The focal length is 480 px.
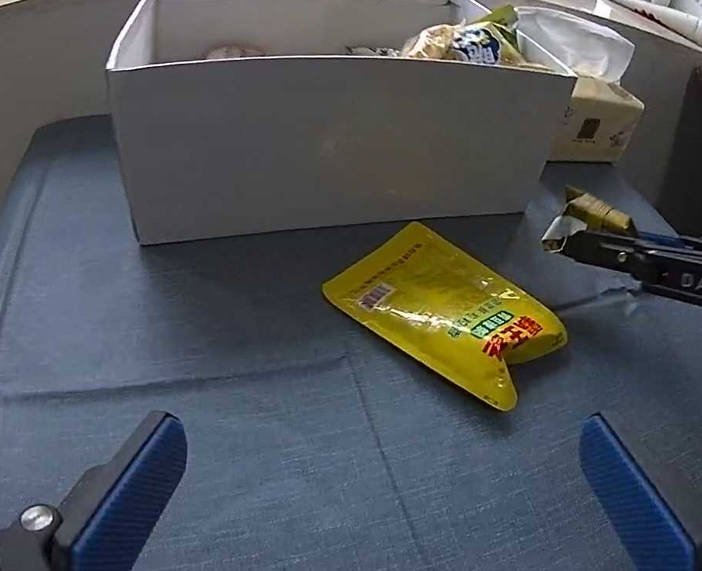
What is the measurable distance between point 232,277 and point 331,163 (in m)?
0.09

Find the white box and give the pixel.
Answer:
(334,143)

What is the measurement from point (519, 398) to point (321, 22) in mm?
359

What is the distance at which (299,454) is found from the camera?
0.697 ft

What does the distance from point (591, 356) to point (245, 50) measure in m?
0.38

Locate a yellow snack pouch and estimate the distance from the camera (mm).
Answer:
[445, 313], 255 mm

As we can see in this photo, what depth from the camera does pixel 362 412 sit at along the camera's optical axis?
0.757 ft

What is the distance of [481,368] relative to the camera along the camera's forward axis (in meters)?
0.23

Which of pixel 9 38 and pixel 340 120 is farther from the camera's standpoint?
pixel 9 38

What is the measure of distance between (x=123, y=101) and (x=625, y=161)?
27.22 inches

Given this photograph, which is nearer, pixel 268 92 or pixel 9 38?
pixel 268 92

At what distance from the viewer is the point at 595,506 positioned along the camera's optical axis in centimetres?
20.2

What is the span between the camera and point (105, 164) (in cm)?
34.7

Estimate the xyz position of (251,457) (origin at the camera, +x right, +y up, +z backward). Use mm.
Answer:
(-47, -79, -208)

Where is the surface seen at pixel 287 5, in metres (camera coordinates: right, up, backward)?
(-0.061, 0.250, -0.373)

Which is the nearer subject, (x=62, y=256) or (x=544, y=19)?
(x=62, y=256)

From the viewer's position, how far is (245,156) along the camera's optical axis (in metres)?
0.26

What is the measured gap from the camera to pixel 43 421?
0.20 meters

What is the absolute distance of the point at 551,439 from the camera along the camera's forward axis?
8.98 inches
